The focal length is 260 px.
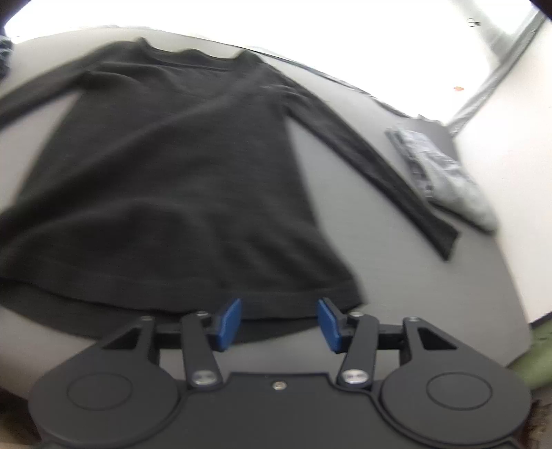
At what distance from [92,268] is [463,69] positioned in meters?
0.992

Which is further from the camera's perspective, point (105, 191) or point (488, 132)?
point (488, 132)

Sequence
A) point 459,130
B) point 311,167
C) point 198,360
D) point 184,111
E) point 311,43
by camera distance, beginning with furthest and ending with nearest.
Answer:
point 459,130
point 311,43
point 311,167
point 184,111
point 198,360

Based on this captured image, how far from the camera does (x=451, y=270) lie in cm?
36.4

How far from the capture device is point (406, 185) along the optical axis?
1.390 feet

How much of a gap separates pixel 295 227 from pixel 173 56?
0.392m

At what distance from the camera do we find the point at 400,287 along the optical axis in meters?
0.286

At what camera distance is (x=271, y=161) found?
0.291 meters

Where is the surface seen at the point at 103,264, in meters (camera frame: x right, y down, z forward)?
(-0.130, 0.019, 0.154)

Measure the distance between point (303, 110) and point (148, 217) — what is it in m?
0.339

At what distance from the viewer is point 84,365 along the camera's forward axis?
0.049 m

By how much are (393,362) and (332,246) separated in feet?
0.432

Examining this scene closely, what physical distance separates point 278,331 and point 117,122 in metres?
0.273

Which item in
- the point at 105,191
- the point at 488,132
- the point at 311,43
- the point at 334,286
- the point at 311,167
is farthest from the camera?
the point at 488,132

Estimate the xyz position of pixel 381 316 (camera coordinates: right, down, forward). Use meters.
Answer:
(0.104, 0.082, 0.249)

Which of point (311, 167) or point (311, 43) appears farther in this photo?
point (311, 43)

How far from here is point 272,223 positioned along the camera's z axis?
0.793ft

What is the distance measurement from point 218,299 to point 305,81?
546 millimetres

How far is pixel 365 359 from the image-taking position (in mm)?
64

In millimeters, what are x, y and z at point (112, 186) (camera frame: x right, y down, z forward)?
(-148, -46, 187)

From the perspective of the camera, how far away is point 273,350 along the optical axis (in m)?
0.188

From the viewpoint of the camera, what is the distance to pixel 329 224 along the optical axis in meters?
0.288

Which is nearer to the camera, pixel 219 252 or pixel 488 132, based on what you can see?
pixel 219 252
